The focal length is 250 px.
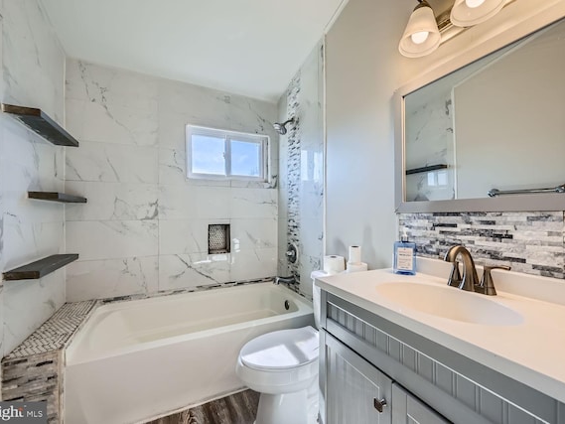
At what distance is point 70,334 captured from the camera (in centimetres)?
160

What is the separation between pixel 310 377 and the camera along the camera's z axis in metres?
1.30

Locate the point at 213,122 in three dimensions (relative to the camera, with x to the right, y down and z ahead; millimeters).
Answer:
(-677, -895, 2584)

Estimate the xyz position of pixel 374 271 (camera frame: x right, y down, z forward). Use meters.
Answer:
(0.44, 0.28, 1.18)

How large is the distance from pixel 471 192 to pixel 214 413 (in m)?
1.84

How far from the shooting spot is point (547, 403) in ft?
1.33

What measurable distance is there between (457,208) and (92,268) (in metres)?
2.63

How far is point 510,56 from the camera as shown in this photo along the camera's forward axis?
83cm

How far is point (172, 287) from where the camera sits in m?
2.43

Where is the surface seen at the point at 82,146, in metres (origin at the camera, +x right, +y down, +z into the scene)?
(-1.63, -0.54, 2.18)

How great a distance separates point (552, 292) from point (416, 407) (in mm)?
545

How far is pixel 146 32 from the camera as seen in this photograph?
6.22 feet

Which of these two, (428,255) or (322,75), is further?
(322,75)

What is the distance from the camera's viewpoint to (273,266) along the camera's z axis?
281 centimetres

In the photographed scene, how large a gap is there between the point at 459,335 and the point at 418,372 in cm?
17

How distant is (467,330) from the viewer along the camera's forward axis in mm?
558

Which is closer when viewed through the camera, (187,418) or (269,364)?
(269,364)

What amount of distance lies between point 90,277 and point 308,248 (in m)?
1.83

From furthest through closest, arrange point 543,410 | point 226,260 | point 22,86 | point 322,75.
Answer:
point 226,260
point 322,75
point 22,86
point 543,410

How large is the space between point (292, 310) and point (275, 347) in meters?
0.78

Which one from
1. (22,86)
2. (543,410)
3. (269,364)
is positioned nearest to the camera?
(543,410)

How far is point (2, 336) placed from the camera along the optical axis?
1.31 meters
